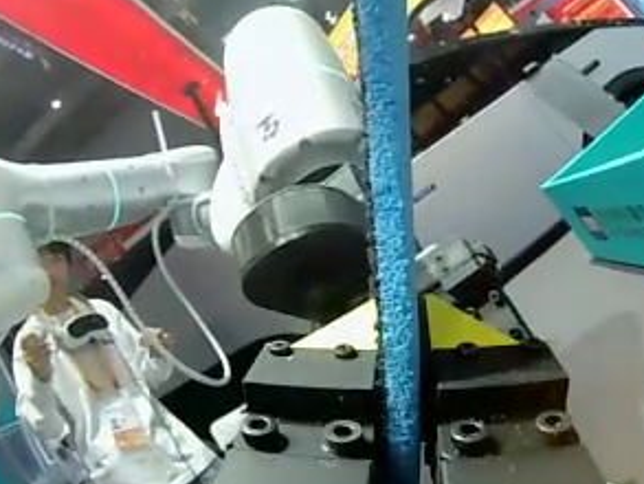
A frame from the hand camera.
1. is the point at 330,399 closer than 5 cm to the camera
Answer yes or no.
No.
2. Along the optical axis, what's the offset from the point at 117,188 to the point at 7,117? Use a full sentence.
From the viewpoint, the point at 7,117 is farther than the point at 117,188 by approximately 484.2 cm.
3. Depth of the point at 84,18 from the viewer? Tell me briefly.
The depth of the point at 84,18 is 484.9 cm.
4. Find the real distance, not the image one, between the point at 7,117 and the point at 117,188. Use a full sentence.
The actual distance between the point at 7,117 and the point at 117,188 is close to 662.4 cm.
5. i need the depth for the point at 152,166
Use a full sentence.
Measured from the camera, the point at 152,166 is 67.9 cm away.
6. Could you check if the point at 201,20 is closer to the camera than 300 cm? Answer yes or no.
No.
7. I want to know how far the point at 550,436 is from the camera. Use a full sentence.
The point at 550,436 appears at a camera distance of 7.0 cm.
